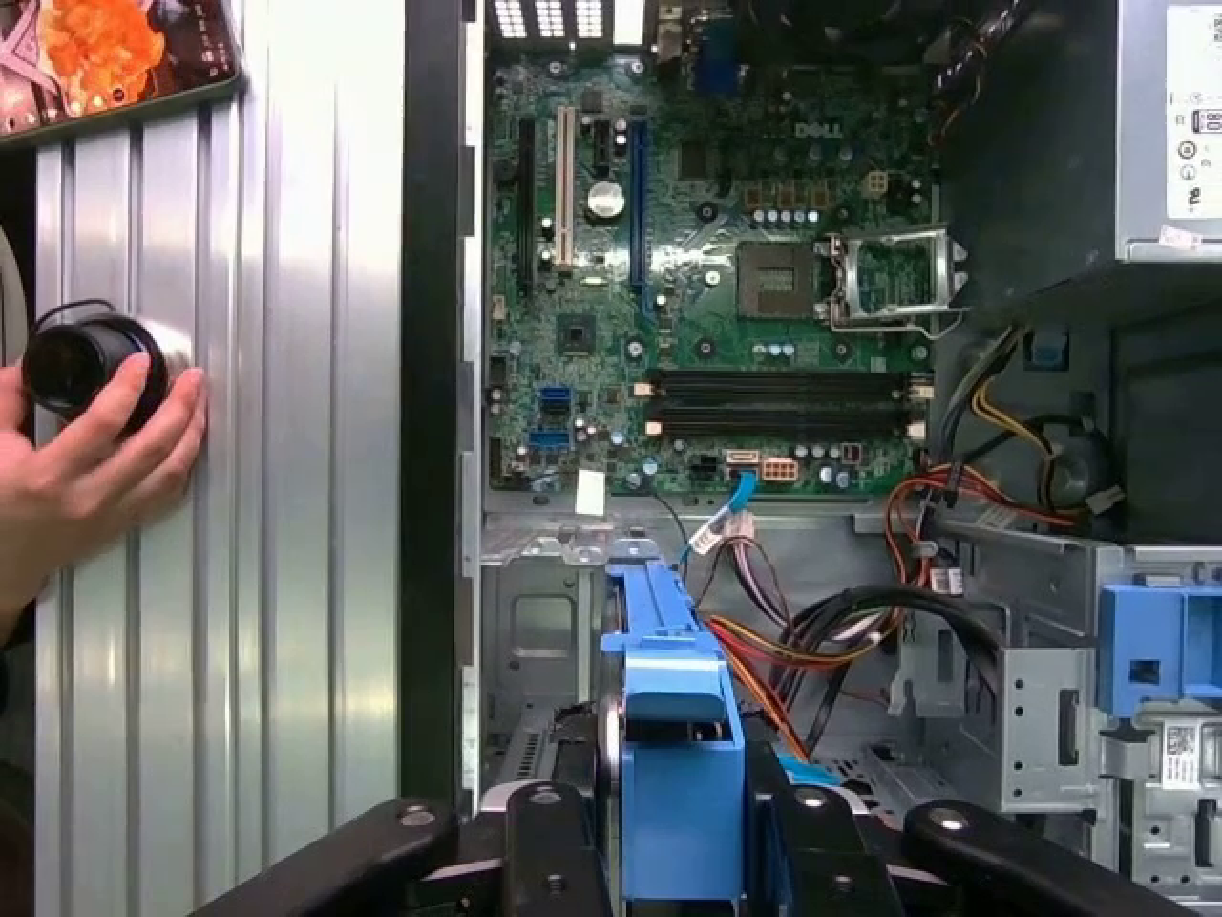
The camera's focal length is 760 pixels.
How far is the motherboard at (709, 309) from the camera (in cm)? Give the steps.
Real size: about 23.4 cm
Opposite edges: (706, 491), (715, 75)
Size in the image = sqrt((715 - 706)^2 + (491 - 75)^2) = 416 px
Depth = focal length * real size / size in the image = 760 * 23.4 / 416 = 42.8 cm
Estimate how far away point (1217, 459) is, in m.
0.351
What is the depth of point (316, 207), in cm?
43.8
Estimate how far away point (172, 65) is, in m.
0.425
